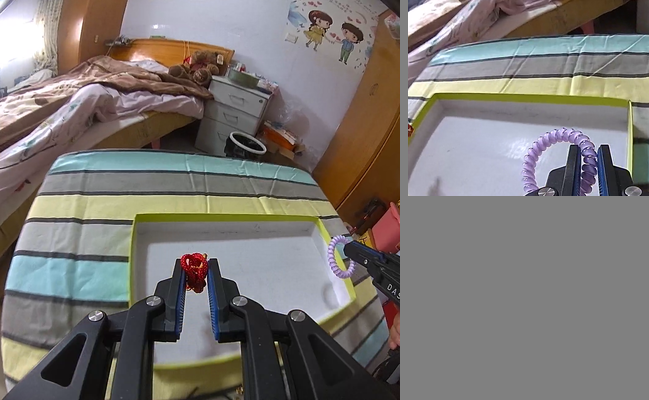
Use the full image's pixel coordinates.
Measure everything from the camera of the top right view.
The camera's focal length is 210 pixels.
**Is the distance from the camera to point x=611, y=50 greater than the distance to point x=533, y=165?**
yes

**Point x=592, y=80 nearer to the lens than point x=473, y=185?**
no

**Which lies at the greater depth: point x=421, y=138 or point x=454, y=175?**
point x=421, y=138

**what is distance of point x=607, y=87 to the camera
(Unit: centimeters) A rough figure will do.**
roughly 25 cm

